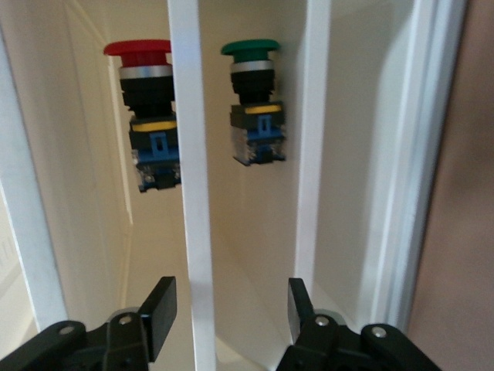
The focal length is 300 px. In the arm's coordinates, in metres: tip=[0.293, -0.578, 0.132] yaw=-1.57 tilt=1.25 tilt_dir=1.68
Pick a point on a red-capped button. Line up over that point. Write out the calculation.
Red-capped button: pixel (136, 53)
Going straight down, the gripper lands at: (406, 266)
Offset right in the picture ~ -0.023 m
Offset up in the picture ~ 0.131 m
Picture right, in the arm's axes = (cos(yaw), sin(yaw)) = (cos(-1.57), sin(-1.57)) = (0.001, -1.000)
Picture up, in the arm's axes = (-sin(yaw), cos(yaw)) = (1.000, 0.001)
Move = offset right * picture right + offset up * picture up = -0.023 * (0.001, -1.000) + 0.131 * (1.000, 0.001) = (0.131, 0.023) m
Target = tip + move = (0.293, -0.578) + (0.131, 0.023) = (0.424, -0.555) m
Length of the move = sqrt(0.131**2 + 0.023**2) = 0.133 m
Lined up before moving (within 0.02 m)? 0.133 >= 0.02, so no
